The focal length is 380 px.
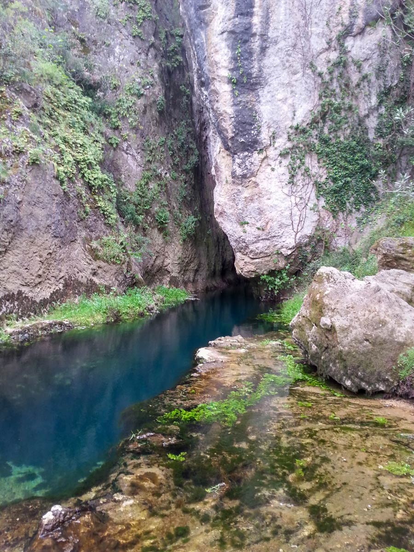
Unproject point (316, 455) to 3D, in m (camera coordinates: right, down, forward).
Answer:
(1.21, 1.97, 4.13)

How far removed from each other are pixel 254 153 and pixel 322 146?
260 cm

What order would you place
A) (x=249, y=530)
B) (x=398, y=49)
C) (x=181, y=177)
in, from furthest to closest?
(x=181, y=177), (x=398, y=49), (x=249, y=530)

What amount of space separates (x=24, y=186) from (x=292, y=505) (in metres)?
11.6

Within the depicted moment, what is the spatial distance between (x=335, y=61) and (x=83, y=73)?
10.6m

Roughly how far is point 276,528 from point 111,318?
1040cm

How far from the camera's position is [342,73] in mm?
14031

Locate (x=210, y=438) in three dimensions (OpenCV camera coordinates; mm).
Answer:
(44, 2075, 4793)

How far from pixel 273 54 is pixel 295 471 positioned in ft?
49.7

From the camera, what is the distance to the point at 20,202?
38.0 ft

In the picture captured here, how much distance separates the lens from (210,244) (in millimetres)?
22797

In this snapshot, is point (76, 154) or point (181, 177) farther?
point (181, 177)

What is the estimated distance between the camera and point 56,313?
11.9 metres

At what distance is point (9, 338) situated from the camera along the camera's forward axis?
10070 millimetres

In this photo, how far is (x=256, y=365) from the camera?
7570 millimetres

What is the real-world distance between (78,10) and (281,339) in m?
18.1

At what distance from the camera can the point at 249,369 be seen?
7.33 m

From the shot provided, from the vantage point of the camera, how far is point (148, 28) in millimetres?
19375

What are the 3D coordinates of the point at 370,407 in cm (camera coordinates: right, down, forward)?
(232, 187, 534)

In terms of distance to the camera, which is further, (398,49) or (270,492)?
(398,49)

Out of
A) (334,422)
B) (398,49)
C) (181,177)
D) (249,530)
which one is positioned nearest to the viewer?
(249,530)

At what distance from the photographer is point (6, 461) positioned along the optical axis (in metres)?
4.69

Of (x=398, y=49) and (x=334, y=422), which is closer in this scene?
(x=334, y=422)
